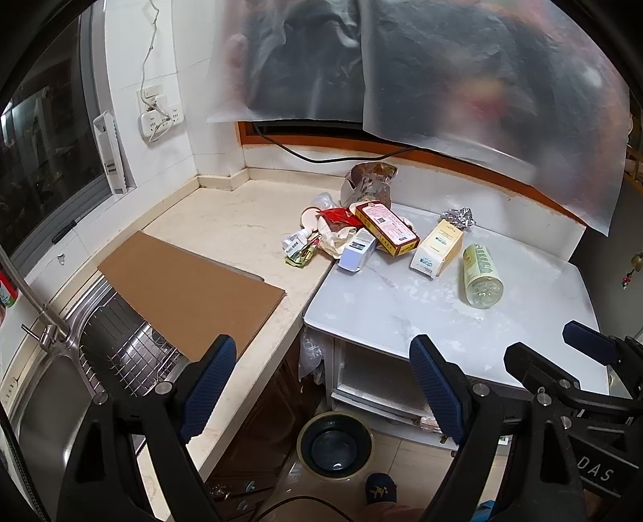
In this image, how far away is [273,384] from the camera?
1.314 ft

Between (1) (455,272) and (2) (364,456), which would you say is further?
(2) (364,456)

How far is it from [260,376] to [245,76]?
0.606m

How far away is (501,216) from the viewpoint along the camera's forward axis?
1.500 feet

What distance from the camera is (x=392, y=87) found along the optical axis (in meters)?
0.320

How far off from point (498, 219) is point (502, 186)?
85 millimetres

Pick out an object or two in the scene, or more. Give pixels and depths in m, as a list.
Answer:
- red box [387, 228]: 0.401 m
- bin [334, 445]: 0.754 m
- small white-purple box [357, 251]: 0.394 m
- yellow-white carton [437, 248]: 0.388 m
- cardboard sheet [189, 289]: 0.380 m
- brown bag [370, 184]: 0.524 m

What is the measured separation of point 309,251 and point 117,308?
1.477ft

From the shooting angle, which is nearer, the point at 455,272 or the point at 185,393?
the point at 185,393

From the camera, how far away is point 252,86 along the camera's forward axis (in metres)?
0.435

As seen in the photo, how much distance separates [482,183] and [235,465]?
2.490 ft

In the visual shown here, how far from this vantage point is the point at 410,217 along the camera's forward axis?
20.74 inches

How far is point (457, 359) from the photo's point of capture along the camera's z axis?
11.17 inches

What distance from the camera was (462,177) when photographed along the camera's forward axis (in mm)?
454

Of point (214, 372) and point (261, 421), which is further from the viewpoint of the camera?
point (261, 421)

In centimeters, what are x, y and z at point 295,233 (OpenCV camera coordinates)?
(-4.4, -7.0, 44.8)

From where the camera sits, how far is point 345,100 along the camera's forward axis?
416mm

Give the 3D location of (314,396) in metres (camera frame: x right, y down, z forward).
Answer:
(-0.018, 0.382, 0.693)
